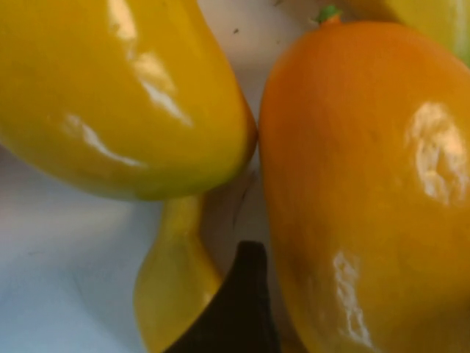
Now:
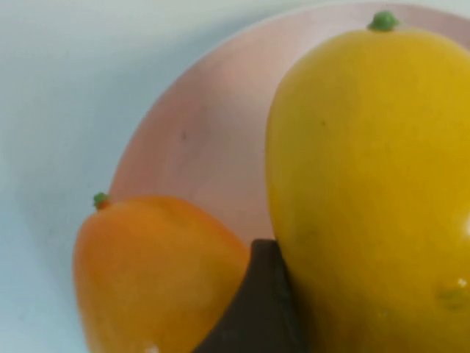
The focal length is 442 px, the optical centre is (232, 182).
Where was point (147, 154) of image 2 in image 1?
out of view
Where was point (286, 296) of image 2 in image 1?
on the gripper
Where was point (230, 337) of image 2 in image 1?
on the gripper
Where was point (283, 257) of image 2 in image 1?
on the gripper
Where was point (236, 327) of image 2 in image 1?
on the gripper
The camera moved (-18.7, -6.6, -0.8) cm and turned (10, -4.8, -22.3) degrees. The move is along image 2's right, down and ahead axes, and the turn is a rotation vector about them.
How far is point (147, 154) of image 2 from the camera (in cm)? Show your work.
Same point in image 1: out of view, so can't triangulate
Depth ≈ 17.6 cm
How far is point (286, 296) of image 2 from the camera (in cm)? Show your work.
Same point in image 1: it moves with the camera, so can't triangulate
Depth ≈ 8.2 cm
